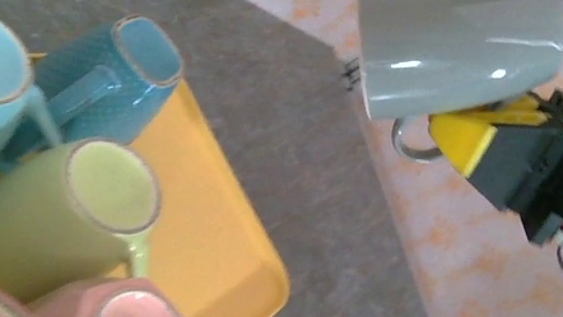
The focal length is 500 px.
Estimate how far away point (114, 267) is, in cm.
27.8
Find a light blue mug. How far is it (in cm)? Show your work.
Position in the image: (108, 80)
Opposite edges: (88, 33), (140, 131)
Size in the image = √((140 − 88)² + (131 − 33)²) = 111 px
True size ≈ 7.0 cm
Distance from the camera = focal length × true size / size in the image = 500 × 7.0 / 111 = 31.5 cm
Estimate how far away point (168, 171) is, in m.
0.443
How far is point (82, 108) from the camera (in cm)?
31.3
